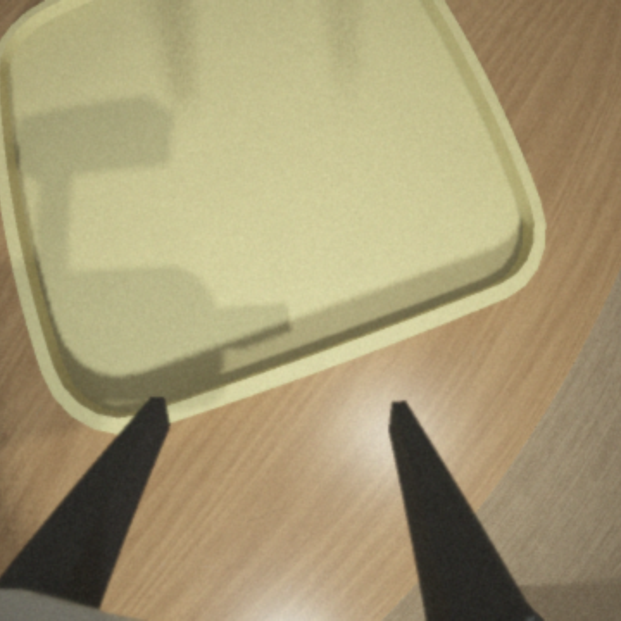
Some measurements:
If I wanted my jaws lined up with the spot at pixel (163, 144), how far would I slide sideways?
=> About 6cm left.
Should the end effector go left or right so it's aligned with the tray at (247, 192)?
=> My answer: left.
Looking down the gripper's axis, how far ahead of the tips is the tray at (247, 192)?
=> 10cm along the approach axis.
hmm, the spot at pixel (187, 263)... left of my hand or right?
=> I'm going with left.
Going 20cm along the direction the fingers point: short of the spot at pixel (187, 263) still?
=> No
